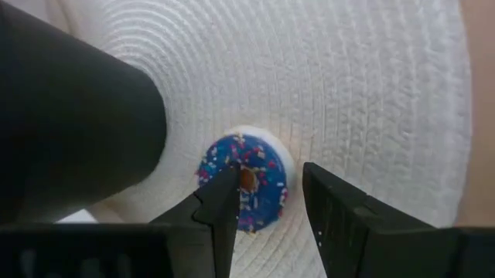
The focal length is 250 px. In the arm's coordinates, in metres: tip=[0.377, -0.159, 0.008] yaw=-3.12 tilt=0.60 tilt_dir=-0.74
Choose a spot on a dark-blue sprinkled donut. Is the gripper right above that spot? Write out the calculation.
Dark-blue sprinkled donut: at (244, 185)
Spot straight below the gripper: (271, 180)
Error right in the picture ~ -0.010 m
Error up in the picture ~ -0.003 m
Picture right, in the arm's axes = (cos(yaw), sin(yaw)) = (cos(-3.12), sin(-3.12)) = (-1.000, -0.022)
Picture up, in the arm's axes = (-sin(yaw), cos(yaw)) = (0.022, -1.000)
Move = error right * picture right + error up * picture up = -0.010 * (-1.000, -0.022) + (-0.003) * (0.022, -1.000) = (0.010, 0.003) m
Target = tip + move = (0.377, -0.159) + (0.010, 0.003) = (0.387, -0.156) m
Distance to move = sqrt(0.010**2 + 0.003**2) = 0.010 m
Lined up (within 0.02 m)? 0.010 < 0.02, so yes
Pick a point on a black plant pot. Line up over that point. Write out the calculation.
Black plant pot: at (69, 123)
Spot straight below the gripper: (271, 180)
Error right in the picture ~ -0.065 m
Error up in the picture ~ 0.023 m
Picture right, in the arm's axes = (cos(yaw), sin(yaw)) = (cos(-3.12), sin(-3.12)) = (-1.000, -0.022)
Picture up, in the arm's axes = (-sin(yaw), cos(yaw)) = (0.022, -1.000)
Move = error right * picture right + error up * picture up = -0.065 * (-1.000, -0.022) + 0.023 * (0.022, -1.000) = (0.066, -0.022) m
Target = tip + move = (0.377, -0.159) + (0.066, -0.022) = (0.443, -0.181) m
Distance to move = sqrt(0.066**2 + (-0.022)**2) = 0.070 m
Lined up before the move (within 0.02 m)? 0.070 >= 0.02, so no
